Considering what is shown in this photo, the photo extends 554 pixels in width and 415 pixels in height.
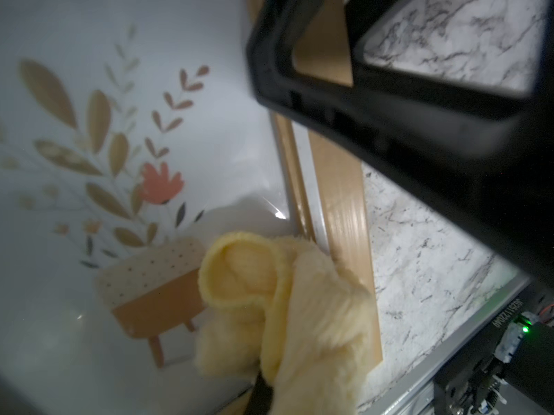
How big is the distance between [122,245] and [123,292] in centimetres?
1.6

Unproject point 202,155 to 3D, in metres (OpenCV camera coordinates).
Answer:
(-0.023, -0.015, 0.074)

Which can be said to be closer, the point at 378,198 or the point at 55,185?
the point at 55,185

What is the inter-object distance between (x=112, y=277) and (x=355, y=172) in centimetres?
9.3

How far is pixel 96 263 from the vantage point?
0.072 meters

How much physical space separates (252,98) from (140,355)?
94mm

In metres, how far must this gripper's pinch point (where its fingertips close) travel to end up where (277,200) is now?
0.055

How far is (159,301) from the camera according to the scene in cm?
8.3

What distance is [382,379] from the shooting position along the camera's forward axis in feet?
0.518

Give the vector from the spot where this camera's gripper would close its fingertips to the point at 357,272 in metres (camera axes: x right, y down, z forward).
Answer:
(0.036, -0.022, 0.018)

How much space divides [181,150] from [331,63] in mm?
54

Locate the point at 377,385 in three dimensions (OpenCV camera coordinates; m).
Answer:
(0.070, 0.116, 0.157)

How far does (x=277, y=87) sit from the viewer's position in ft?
0.224

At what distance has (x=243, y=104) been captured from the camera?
0.245ft

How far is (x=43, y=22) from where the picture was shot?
0.054 meters

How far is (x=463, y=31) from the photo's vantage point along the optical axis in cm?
10.8

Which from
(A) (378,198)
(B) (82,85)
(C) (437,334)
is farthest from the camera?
(C) (437,334)

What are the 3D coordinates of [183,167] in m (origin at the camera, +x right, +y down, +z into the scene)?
(-0.029, -0.012, 0.073)

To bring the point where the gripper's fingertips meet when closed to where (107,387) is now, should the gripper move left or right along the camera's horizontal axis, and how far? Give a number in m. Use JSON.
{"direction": "left", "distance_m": 0.064}

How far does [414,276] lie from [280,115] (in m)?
0.126

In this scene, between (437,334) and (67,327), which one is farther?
(437,334)

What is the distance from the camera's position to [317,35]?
2.79 inches

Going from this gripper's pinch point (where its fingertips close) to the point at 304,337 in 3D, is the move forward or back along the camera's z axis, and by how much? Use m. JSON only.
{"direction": "back", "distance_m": 0.029}

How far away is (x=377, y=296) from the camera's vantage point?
13.0 centimetres

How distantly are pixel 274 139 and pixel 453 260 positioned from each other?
0.506 feet

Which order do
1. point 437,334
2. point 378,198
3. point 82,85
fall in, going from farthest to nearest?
point 437,334 → point 378,198 → point 82,85
